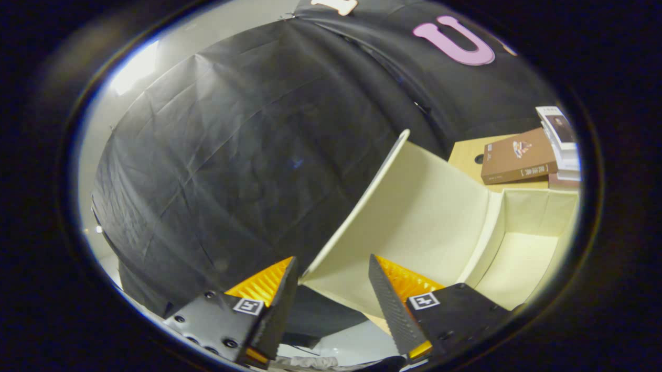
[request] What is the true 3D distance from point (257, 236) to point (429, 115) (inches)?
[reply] About 39 inches apart.
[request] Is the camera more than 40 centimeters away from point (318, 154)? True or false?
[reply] true
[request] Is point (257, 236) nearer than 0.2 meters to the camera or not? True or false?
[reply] false
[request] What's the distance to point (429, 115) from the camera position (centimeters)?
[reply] 73 centimeters, roughly.
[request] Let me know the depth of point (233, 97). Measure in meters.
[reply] Roughly 0.48 meters from the viewpoint.
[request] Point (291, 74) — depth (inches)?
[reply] 21 inches, roughly.
